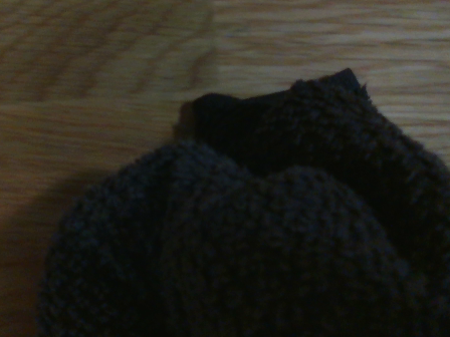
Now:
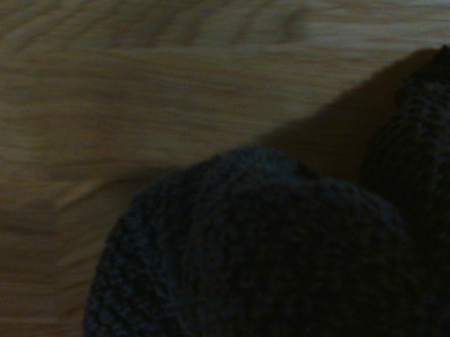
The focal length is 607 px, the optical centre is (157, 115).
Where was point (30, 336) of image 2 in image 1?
out of view
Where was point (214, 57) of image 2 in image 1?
[109, 112]
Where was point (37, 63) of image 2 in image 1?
out of view
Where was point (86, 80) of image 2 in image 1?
out of view
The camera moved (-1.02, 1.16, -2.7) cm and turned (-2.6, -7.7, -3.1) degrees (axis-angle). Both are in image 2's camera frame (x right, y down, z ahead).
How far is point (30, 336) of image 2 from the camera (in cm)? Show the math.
Match in image 1: out of view, so can't triangulate
Depth by eye ≈ 21.3 cm
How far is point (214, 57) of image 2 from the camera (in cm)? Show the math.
Match in image 1: (109, 112)
Lens distortion: small
With the camera's turn undone = (109, 112) rotated by (2.6, 7.7, 3.1) degrees = (192, 84)
Disparity in y = 84 - 57 = 27 px
Pixels from centre = 84 - 115 = -31 px
Depth = (focal length * move down - pixels from centre * move ahead) / disparity = (607 * 1.16 - (-31) * (-2.7)) / 27 = (704.12 - 83.7) / 27 = 620.42 / 27 = 23.0 cm
